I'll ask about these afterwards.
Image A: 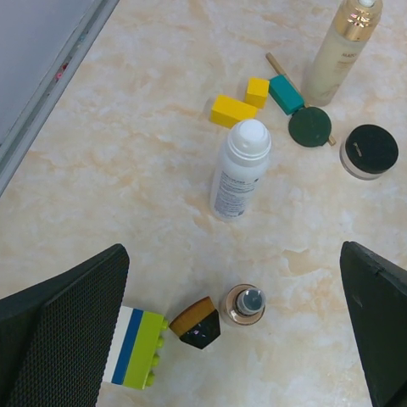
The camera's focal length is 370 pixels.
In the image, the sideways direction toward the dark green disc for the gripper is right.
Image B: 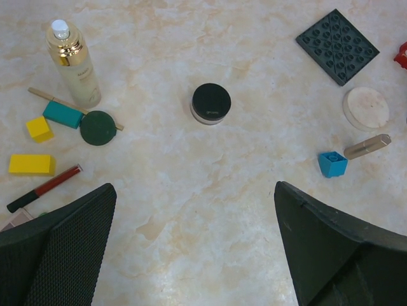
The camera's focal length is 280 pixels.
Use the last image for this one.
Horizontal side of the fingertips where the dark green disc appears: left
